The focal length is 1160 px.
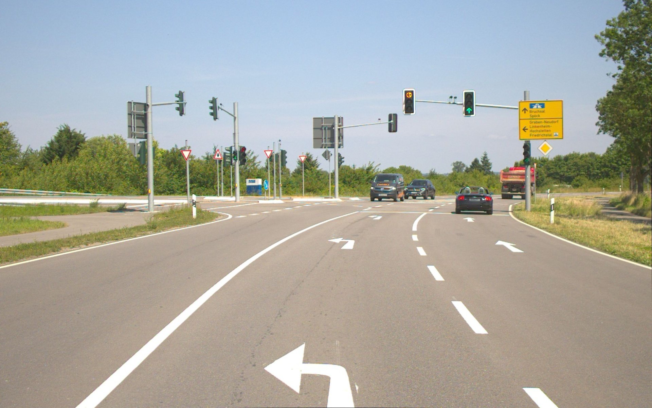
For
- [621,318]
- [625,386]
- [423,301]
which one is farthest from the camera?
[423,301]

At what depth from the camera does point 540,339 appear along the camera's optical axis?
1125 cm

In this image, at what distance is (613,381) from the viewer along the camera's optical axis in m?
9.01

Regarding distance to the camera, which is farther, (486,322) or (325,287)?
(325,287)

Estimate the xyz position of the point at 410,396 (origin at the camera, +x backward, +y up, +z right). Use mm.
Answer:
(-8334, -1398, 619)

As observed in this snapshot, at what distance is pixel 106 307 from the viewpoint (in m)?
13.8

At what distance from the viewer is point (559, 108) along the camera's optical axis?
59239 mm

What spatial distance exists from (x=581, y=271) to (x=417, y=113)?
41.0 m

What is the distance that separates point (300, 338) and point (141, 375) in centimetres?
235

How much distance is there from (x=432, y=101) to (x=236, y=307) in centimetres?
4741

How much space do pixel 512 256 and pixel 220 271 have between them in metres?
7.46

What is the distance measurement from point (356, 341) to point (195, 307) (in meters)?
3.22

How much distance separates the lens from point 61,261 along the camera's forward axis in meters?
21.1

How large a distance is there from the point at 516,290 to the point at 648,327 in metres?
4.03

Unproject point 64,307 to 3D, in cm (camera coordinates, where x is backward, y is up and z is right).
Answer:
(-1362, -125, -304)

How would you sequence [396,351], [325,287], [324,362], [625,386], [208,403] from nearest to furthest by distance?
[208,403]
[625,386]
[324,362]
[396,351]
[325,287]

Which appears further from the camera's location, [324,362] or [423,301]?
[423,301]

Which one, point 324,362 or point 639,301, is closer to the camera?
point 324,362

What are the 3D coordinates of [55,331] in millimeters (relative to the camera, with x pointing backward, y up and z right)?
(-11552, -1294, -2661)

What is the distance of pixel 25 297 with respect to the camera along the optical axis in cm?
1468

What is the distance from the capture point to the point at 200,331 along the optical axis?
11.6 meters

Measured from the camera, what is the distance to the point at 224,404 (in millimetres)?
7914

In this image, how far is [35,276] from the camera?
17.7 meters
